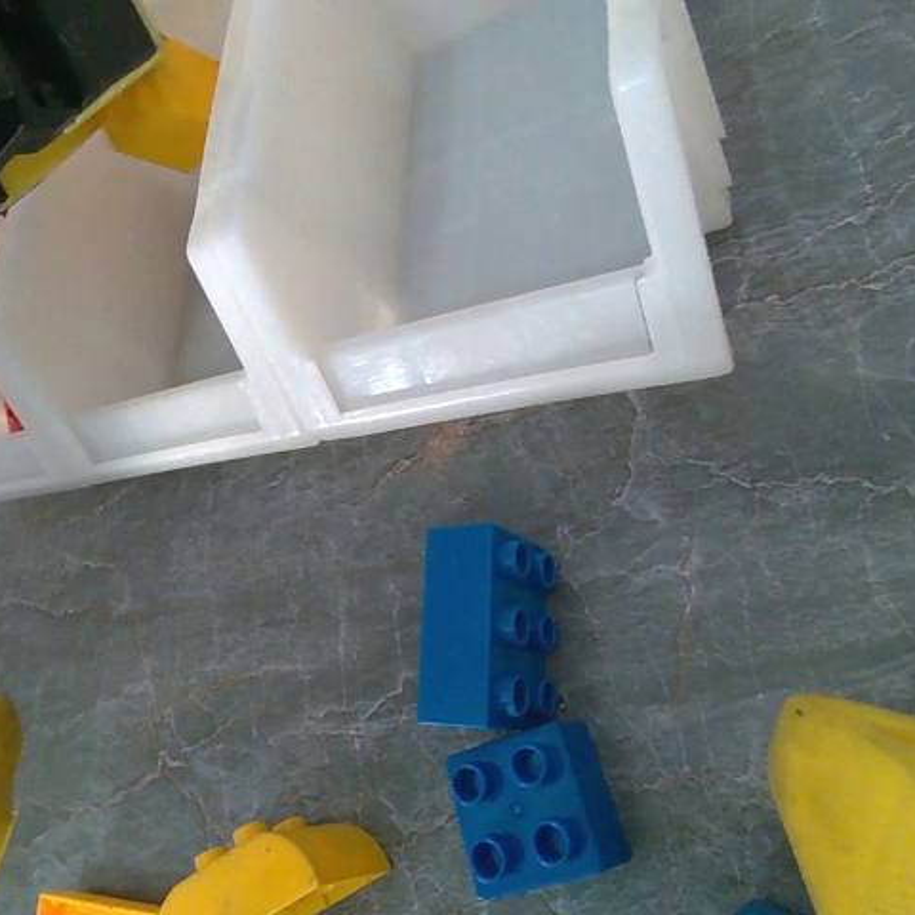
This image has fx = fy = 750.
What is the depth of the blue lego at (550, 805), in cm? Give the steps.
Physical span ≈ 3.5 cm
Edge pixels: (462, 834), (606, 788)
Span in the image = √((606 - 462)² + (834 - 788)²) = 151 px
Distance from the camera = focal length · physical span / span in the image = 750 · 3.5 / 151 = 17.4 cm
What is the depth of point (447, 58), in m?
0.287
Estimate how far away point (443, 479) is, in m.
0.233
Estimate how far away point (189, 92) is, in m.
0.260
